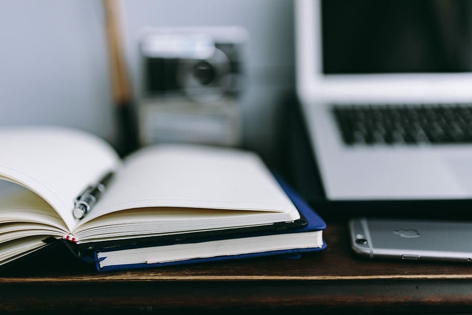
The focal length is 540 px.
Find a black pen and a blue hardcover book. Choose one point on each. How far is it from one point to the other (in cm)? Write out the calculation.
Black pen: at (90, 196), depth ≈ 37.1 cm
Blue hardcover book: at (222, 244), depth ≈ 34.3 cm
Difference across the image ≈ 9.6 cm
Depth difference = 37.1 − 34.3 = 2.8 cm
Distance = √(difference across the image² + depth difference²) = √(9.6² + 2.8²) = 10.0 cm
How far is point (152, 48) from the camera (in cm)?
54.5
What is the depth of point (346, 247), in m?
0.365
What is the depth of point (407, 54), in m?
0.536
